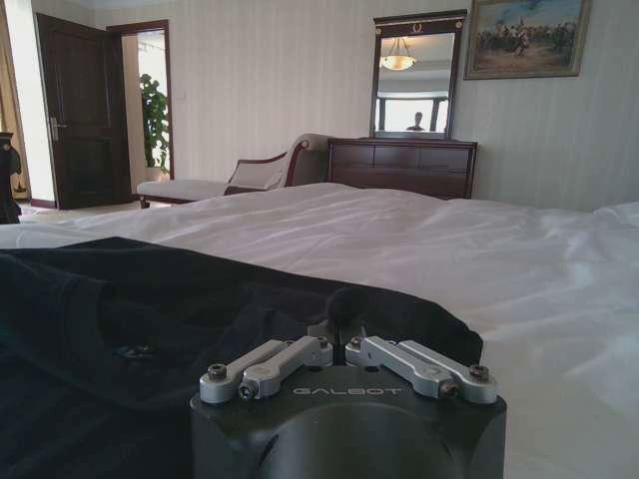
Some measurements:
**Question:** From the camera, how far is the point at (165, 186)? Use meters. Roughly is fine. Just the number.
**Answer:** 3.72

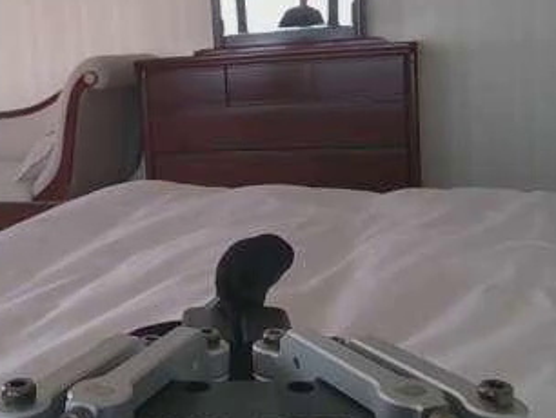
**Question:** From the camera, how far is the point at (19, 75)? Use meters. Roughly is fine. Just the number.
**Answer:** 3.62

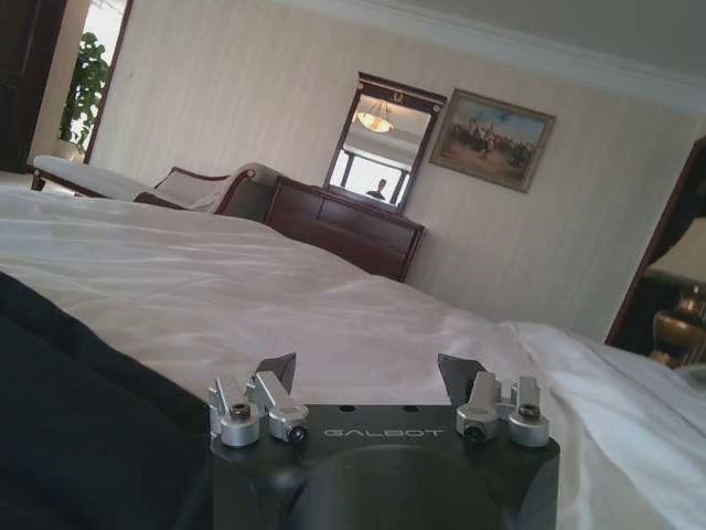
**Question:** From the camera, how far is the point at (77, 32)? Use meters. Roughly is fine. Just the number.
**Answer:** 4.47

